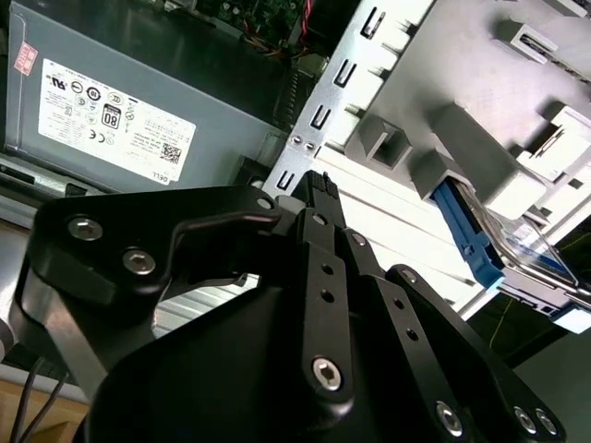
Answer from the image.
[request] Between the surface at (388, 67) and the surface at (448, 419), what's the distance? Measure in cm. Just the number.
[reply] 30.8
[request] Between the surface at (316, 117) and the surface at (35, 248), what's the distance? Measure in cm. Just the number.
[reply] 12.9
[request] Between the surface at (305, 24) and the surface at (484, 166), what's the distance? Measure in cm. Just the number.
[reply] 15.8
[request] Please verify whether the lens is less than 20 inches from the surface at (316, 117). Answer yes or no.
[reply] Yes.
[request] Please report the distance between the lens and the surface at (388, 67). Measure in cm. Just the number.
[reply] 31.7
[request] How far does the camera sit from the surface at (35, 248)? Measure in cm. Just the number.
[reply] 6.9
